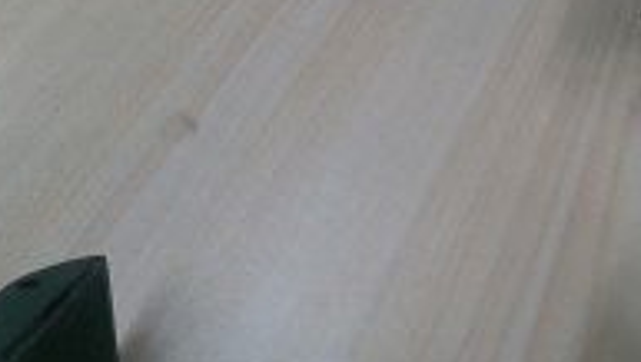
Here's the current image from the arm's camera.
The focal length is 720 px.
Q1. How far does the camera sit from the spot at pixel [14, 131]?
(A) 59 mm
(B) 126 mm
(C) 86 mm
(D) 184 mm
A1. (B) 126 mm

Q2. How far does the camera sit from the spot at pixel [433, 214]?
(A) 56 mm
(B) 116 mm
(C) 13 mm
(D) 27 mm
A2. (B) 116 mm

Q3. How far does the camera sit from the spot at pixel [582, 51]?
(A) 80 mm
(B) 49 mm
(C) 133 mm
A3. (C) 133 mm

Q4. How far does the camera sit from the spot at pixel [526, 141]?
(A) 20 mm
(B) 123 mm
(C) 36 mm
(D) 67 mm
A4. (B) 123 mm

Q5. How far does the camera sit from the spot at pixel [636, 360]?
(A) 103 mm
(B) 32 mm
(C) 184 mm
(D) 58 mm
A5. (A) 103 mm

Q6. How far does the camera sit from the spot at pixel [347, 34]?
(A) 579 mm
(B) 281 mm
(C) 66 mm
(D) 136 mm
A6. (D) 136 mm

